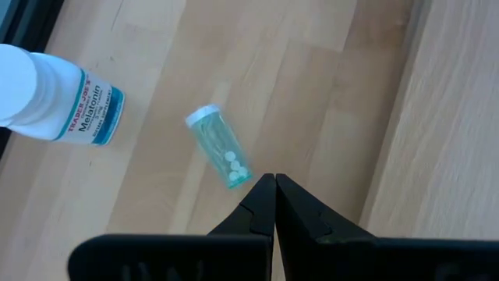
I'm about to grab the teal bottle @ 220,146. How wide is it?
Around 1 inch

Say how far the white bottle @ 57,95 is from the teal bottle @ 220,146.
Around 4 inches

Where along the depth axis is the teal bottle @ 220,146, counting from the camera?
Around 8 inches

